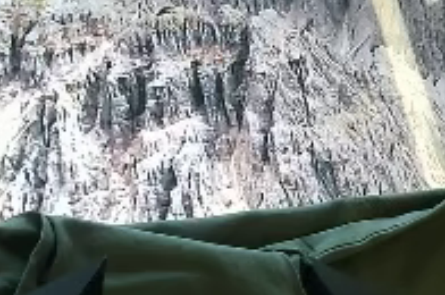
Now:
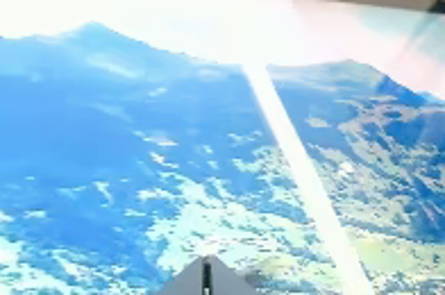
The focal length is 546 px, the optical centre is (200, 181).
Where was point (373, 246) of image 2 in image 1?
out of view
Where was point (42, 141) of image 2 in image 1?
out of view
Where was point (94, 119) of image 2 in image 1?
out of view
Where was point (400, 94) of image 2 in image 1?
out of view
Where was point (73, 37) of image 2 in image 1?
out of view
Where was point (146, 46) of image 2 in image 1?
out of view
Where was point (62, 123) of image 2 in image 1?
out of view
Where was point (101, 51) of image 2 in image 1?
out of view
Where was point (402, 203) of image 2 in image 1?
out of view
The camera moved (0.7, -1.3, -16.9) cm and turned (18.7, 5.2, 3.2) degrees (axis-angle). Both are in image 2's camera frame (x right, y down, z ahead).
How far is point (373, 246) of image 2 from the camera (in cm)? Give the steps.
In image 1: out of view, so can't triangulate
Depth by eye ≈ 67.0 cm
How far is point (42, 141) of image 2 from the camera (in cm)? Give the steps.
In image 1: out of view, so can't triangulate
Depth by eye ≈ 58.4 cm
